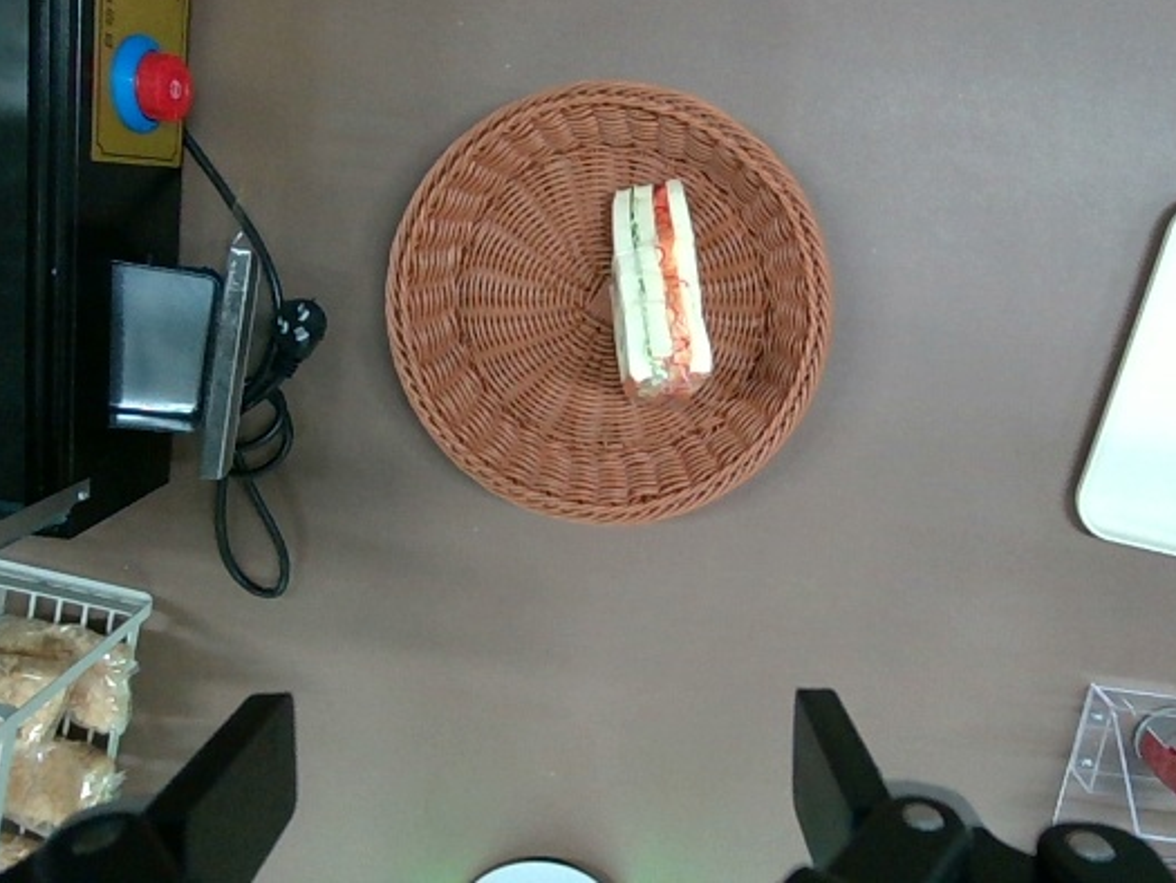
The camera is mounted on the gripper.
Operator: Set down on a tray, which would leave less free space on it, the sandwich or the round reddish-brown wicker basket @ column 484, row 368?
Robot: the round reddish-brown wicker basket
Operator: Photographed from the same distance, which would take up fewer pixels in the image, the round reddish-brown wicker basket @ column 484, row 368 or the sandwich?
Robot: the sandwich
